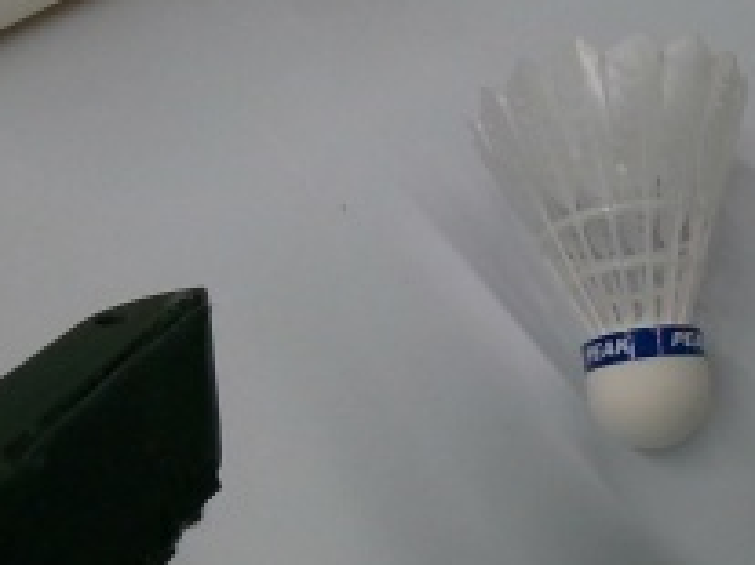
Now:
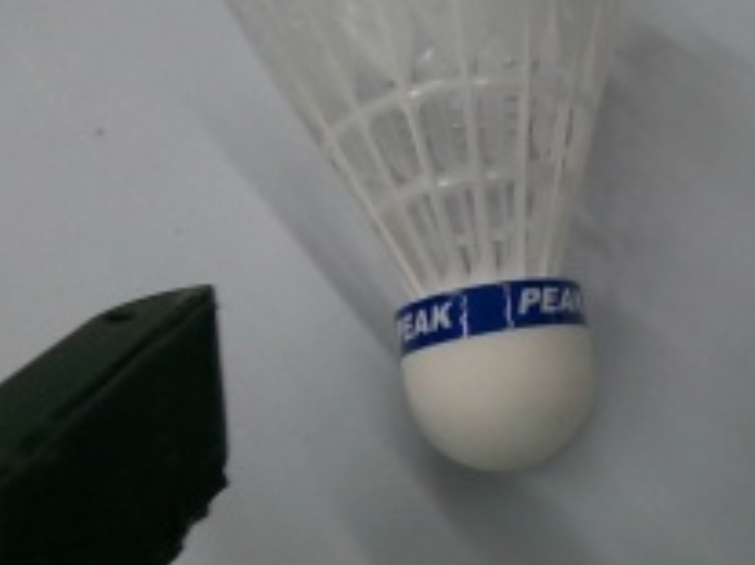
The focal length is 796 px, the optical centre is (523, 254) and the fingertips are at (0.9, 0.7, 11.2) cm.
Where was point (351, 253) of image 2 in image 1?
[532, 304]
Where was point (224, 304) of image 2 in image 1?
[440, 334]
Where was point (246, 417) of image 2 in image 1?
[450, 413]
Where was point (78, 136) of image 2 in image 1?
[326, 209]
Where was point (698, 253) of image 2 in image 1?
out of view
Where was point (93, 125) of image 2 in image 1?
[338, 202]
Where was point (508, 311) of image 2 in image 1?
[659, 345]
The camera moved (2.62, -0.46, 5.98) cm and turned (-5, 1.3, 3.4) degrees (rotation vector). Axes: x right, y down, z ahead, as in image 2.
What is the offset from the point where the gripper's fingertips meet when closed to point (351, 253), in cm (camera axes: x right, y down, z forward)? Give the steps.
Same point in image 1: (532, 304)
Lens distortion: small
With the camera's turn undone = (532, 304) rotated by (5, -1.3, -3.4) degrees = (515, 234)
Disparity in x = 515 − 351 = 164 px
Pixels from centre = 515 − 523 = -8 px
Depth = (focal length × move right − pixels from centre × move ahead) / disparity = (796 × 2.62 − (-8) × 5.98) / 164 = (2085.52 − (-47.84)) / 164 = 2133.36 / 164 = 13.0 cm
Right of the camera = (x − centre x) × depth / focal length = (351 − 523) × 13.0 / 796 = -2.8 cm
Down from the camera = (y − centre y) × depth / focal length = (253 − 254) × 13.0 / 796 = 0.0 cm
From the fingertips = (right, down, depth) − fingertips = (-2.8, 0.0, 13.0) − (0.9, 0.7, 11.2) = (-3.7, -0.7, 1.8) cm
Is that point where the fingertips would close? no
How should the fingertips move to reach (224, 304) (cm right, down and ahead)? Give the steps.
Same point in image 1: (440, 334)
Lens distortion: small
With the camera's turn undone = (440, 334) rotated by (5, -1.3, -3.4) degrees = (425, 270)
Disparity in x = 425 − 224 = 201 px
Pixels from centre = 425 − 523 = -98 px
Depth = (focal length × move right − pixels from centre × move ahead) / disparity = (796 × 2.62 − (-98) × 5.98) / 201 = (2085.52 − (-586.04)) / 201 = 2671.56 / 201 = 13.3 cm
Right of the camera = (x − centre x) × depth / focal length = (224 − 523) × 13.3 / 796 = -5.0 cm
Down from the camera = (y − centre y) × depth / focal length = (304 − 254) × 13.3 / 796 = 0.8 cm
From the fingertips = (right, down, depth) − fingertips = (-5.0, 0.8, 13.3) − (0.9, 0.7, 11.2) = (-5.9, 0.1, 2.1) cm
Is that point where the fingertips would close? no
